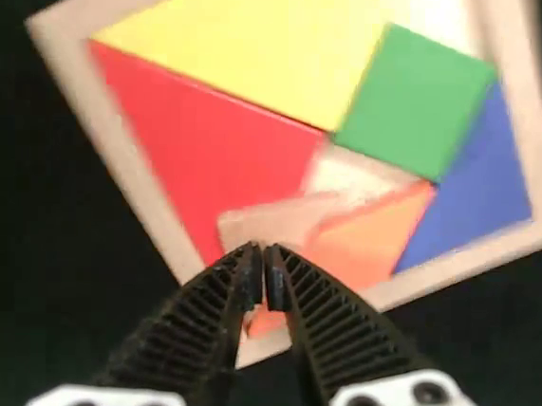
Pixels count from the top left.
The green square near <420, 94> width? In m, please.
0.034
